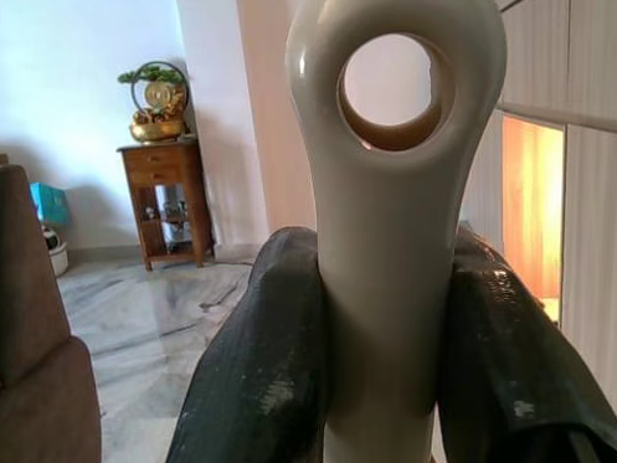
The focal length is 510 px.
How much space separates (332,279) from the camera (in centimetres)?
7.4

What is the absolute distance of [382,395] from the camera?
7.9 cm

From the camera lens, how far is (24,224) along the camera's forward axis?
93.2cm

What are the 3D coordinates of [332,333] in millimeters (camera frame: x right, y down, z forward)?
(4, 15, 76)

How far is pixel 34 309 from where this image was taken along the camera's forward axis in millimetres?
935

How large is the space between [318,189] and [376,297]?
1.7 cm

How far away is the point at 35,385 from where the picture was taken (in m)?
0.920

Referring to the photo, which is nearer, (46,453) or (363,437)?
(363,437)

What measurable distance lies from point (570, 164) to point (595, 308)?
320 mm

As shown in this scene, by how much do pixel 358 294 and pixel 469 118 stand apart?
28mm

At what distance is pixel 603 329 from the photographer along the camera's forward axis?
95.8 centimetres

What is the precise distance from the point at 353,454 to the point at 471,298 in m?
0.036

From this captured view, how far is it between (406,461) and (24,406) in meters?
0.979

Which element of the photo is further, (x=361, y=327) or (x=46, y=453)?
(x=46, y=453)

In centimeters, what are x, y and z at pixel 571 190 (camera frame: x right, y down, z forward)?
(58.6, -9.1, 108.8)

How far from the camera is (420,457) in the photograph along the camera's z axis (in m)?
0.090

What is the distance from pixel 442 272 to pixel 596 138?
1.034 m

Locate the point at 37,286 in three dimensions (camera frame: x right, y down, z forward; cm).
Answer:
(-48.8, 9.8, 94.8)

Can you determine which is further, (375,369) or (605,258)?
(605,258)

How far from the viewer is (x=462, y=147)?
0.063 metres

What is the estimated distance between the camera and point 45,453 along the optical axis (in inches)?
37.31
